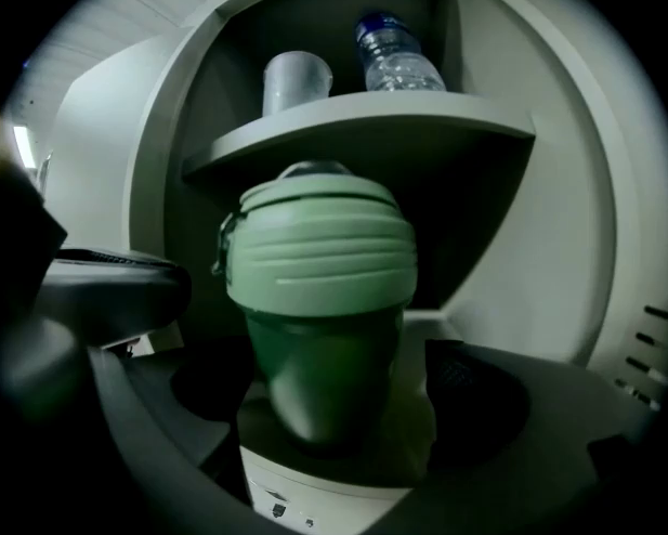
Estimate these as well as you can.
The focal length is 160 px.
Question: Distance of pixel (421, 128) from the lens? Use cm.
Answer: Around 8.3cm.

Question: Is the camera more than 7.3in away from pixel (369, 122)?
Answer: No.

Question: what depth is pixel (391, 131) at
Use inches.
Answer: It's 3.6in away.

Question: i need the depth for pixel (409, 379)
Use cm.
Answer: About 12.2cm from the camera.

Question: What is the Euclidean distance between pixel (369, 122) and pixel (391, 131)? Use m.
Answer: Estimated: 0.023m.

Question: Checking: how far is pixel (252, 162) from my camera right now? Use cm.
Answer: Looks like 12.1cm.

